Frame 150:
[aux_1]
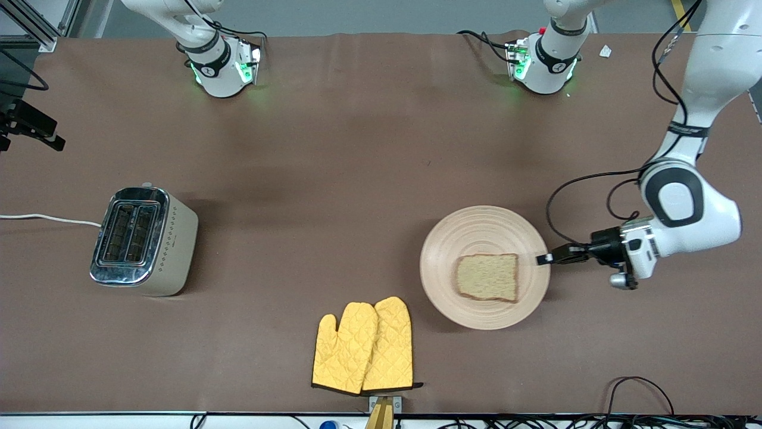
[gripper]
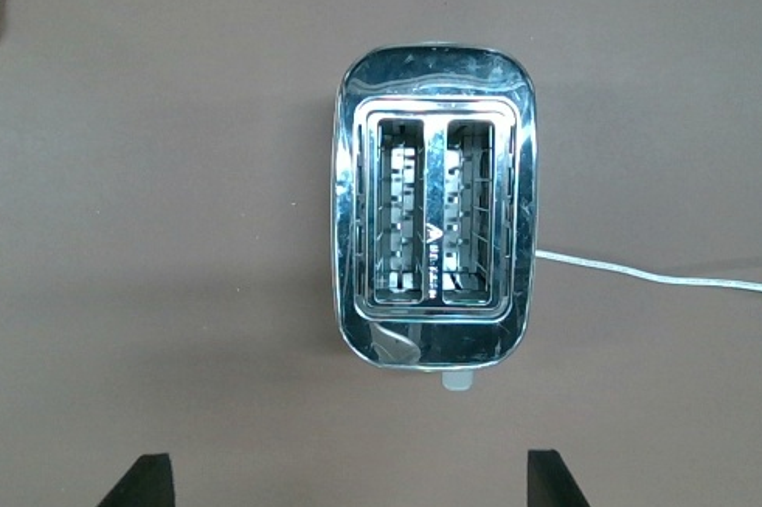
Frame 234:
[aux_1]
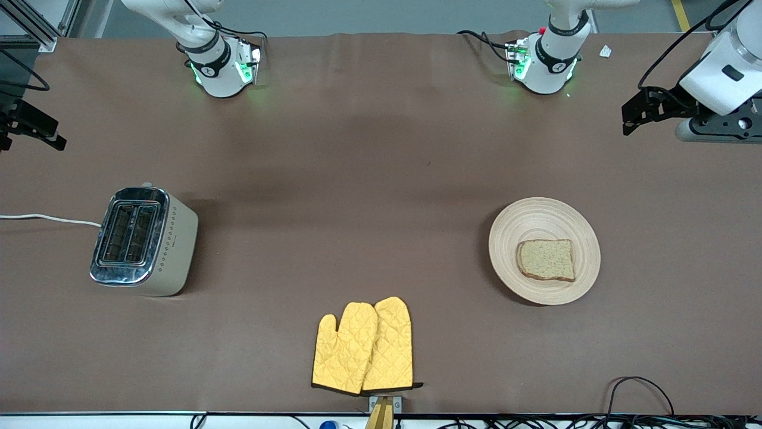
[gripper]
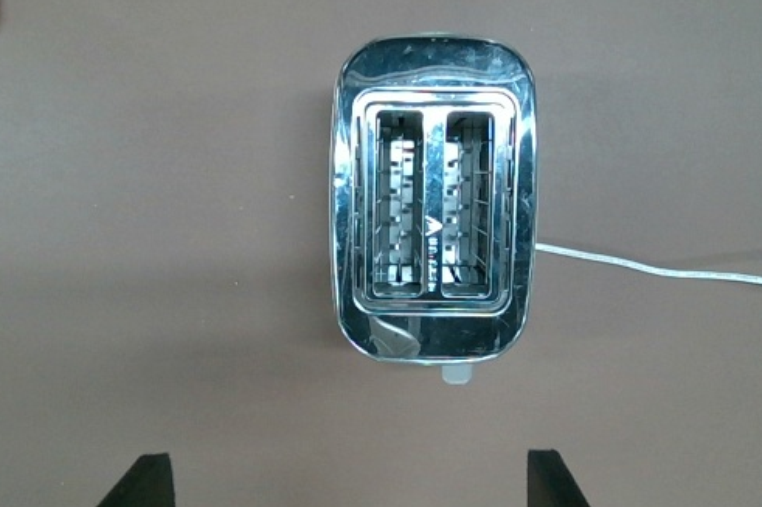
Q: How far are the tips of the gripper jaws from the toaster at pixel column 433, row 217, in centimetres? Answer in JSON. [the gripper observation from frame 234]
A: {"result_cm": 30.2}
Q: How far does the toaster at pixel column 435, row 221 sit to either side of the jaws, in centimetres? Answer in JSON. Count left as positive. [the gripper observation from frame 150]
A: {"left_cm": -4.8}
